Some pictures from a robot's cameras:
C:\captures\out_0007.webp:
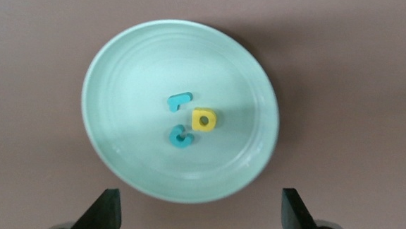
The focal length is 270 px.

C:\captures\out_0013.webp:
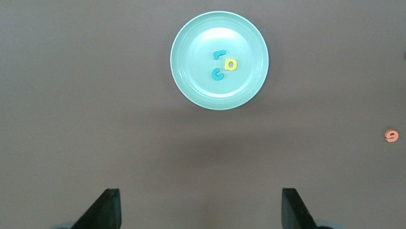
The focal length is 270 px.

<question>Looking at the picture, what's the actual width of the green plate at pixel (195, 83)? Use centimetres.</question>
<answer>19.8 centimetres</answer>
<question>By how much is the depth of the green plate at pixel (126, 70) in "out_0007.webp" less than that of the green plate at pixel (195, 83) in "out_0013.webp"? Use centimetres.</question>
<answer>29.7 centimetres</answer>
